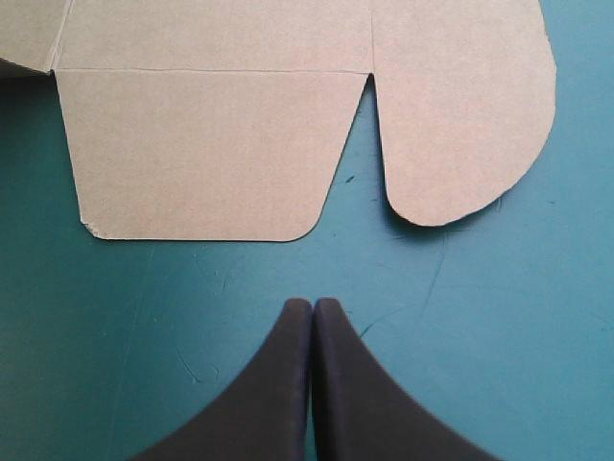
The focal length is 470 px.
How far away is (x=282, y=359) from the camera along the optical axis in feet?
0.289

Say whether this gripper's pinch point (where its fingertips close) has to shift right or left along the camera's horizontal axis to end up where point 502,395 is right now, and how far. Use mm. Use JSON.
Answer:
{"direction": "right", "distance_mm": 83}

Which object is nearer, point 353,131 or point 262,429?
point 262,429

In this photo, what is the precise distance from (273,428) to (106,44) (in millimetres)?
258

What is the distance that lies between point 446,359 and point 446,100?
128 millimetres

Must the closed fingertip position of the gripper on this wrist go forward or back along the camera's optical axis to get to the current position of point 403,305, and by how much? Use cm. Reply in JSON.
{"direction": "forward", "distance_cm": 9.6}

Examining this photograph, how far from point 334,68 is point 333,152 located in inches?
1.93

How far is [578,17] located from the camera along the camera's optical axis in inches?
10.54

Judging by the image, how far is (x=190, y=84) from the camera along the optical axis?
257 millimetres

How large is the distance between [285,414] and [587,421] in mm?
187

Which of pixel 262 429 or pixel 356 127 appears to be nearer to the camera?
pixel 262 429

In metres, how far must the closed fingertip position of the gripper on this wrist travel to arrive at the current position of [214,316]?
0.110

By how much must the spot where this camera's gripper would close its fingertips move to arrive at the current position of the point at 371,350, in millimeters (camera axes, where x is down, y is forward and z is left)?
(31, 91, -28)

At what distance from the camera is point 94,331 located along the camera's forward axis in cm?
22.2

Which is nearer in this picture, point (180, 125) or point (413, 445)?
point (413, 445)

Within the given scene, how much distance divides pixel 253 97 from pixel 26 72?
125 millimetres

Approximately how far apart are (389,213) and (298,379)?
0.159 meters

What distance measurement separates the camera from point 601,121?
24.5 centimetres

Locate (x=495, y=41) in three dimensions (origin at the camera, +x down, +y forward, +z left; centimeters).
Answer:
(-9.0, 25.9, -10.2)

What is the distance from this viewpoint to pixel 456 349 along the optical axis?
0.212m

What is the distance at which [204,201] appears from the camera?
237 mm

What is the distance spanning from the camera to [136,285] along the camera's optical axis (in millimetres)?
228

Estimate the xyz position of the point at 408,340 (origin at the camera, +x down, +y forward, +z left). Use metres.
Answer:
(0.059, 0.214, -0.046)

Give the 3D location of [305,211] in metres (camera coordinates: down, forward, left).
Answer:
(0.002, 0.233, 0.000)

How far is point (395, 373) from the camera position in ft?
0.687
